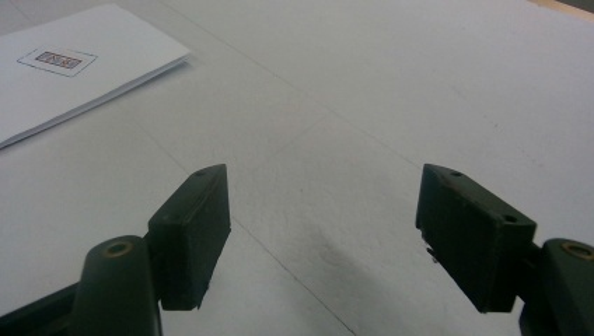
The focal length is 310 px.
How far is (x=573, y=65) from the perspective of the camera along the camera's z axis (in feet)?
0.824

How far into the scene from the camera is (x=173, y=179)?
0.504 feet

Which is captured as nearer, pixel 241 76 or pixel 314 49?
pixel 241 76

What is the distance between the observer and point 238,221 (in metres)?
0.143

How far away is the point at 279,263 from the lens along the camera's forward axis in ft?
0.434

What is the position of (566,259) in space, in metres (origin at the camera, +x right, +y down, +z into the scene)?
(0.054, 0.018, 0.060)

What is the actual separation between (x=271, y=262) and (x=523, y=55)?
0.899ft

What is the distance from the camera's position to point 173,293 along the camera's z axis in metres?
0.070

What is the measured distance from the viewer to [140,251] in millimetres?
64

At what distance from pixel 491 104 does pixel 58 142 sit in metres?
0.270

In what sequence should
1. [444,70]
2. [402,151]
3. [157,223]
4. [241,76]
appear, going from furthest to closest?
[444,70], [241,76], [402,151], [157,223]

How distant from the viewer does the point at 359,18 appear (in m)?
0.272

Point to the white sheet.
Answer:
[63,66]

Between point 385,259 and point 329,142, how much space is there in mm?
73

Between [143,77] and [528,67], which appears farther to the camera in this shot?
[528,67]

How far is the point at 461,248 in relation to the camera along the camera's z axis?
0.078 m

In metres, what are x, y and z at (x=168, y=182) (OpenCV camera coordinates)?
(-0.064, 0.008, 0.152)

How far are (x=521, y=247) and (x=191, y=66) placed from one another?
0.685 feet
